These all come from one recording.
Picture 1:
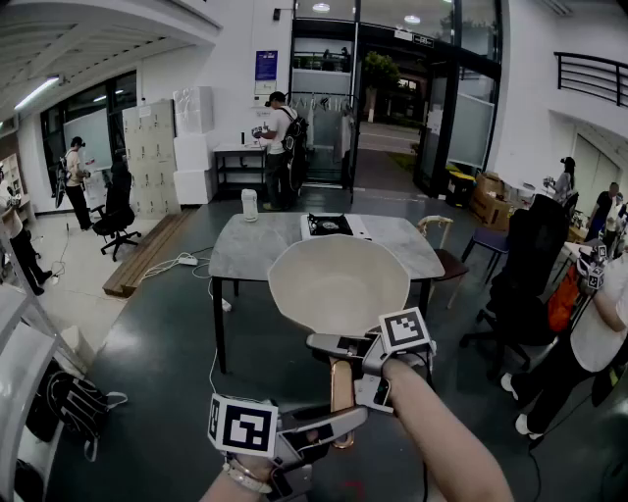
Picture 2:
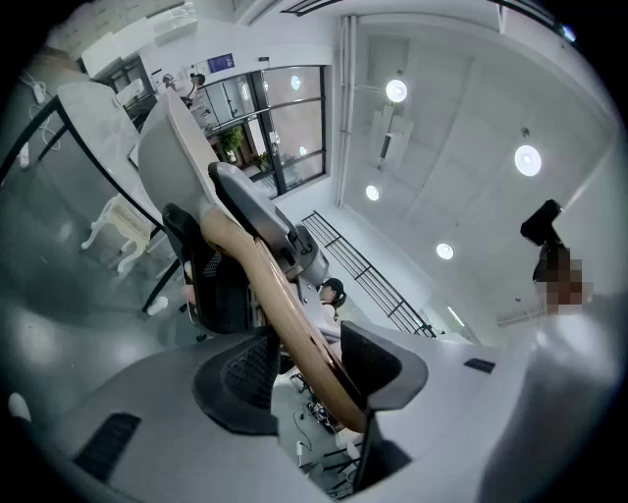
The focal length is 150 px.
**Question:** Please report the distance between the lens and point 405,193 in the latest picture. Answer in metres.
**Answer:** approximately 3.58 m

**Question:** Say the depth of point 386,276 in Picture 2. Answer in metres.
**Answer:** approximately 4.02 m

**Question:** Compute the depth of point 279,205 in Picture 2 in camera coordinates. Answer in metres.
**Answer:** approximately 4.24 m

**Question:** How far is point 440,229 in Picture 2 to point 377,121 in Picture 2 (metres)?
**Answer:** approximately 3.21 m

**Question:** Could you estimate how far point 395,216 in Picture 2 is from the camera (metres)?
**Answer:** approximately 4.19 m

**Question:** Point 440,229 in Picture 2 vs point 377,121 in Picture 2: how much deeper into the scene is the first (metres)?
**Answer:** approximately 0.56 m

